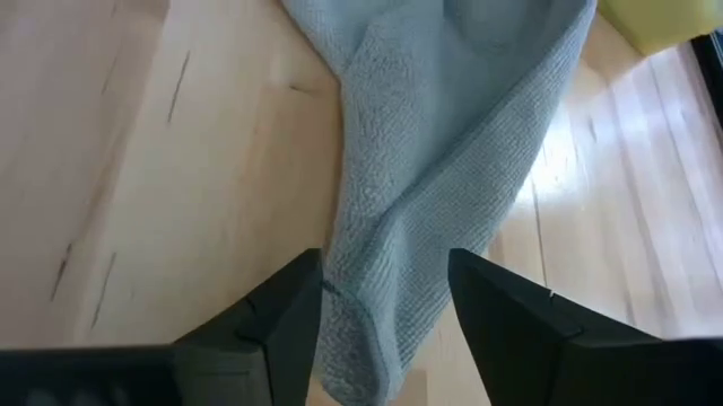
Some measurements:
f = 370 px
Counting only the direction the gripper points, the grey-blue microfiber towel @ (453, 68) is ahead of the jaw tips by 4.8 in.
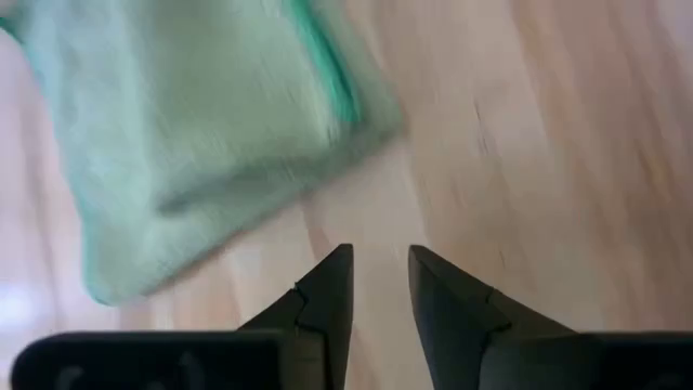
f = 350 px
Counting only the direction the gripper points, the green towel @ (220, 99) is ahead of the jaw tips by 2.6 in.
